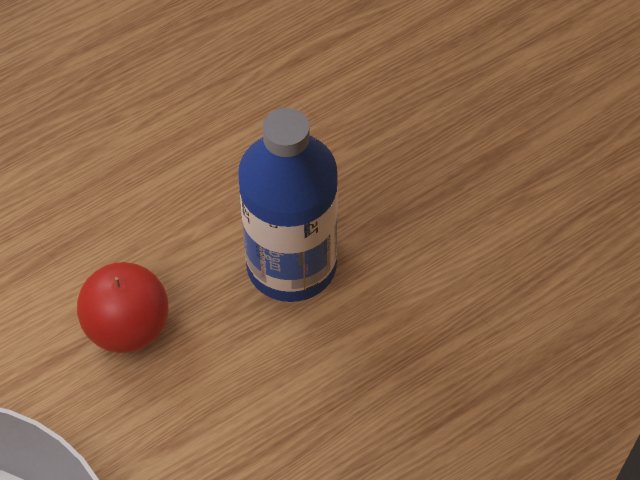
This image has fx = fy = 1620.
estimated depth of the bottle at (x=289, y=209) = 1066 mm.
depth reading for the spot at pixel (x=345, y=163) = 1230 mm.
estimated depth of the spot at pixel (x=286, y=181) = 1056 mm.
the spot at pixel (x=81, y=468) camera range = 1052 mm.
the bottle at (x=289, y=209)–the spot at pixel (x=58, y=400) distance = 217 mm.
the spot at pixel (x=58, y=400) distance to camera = 1125 mm.
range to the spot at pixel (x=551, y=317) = 1158 mm.
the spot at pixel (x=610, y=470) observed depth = 1094 mm.
